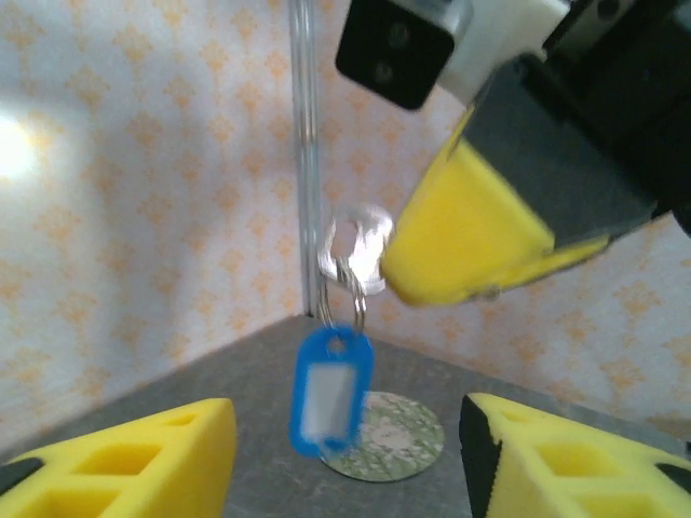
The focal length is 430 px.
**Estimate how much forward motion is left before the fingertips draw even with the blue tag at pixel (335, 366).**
1.0cm

